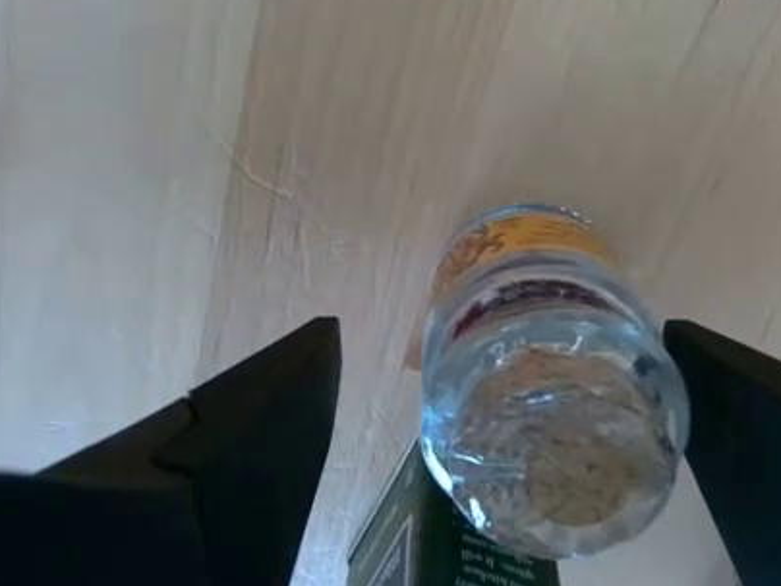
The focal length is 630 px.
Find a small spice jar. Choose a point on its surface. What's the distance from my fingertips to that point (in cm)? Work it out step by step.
Where the fingertips would meet: at (509, 347), depth ≈ 10.9 cm
Small spice jar: at (549, 387), depth ≈ 8.0 cm
Ahead = object depth - fingertip depth = 8.0 - 10.9 = -2.9 cm
Right of the fingertips ≈ 0.2 cm
Down from the fingertips ≈ 0.0 cm
Total distance = sqrt(ahead^2 + right^2 + down^2) = sqrt((-2.9)^2 + 0.2^2 + 0.0^2) = 2.9 cm
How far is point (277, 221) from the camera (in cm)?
13.4
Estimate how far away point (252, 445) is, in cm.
6.9
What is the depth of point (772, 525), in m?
0.077
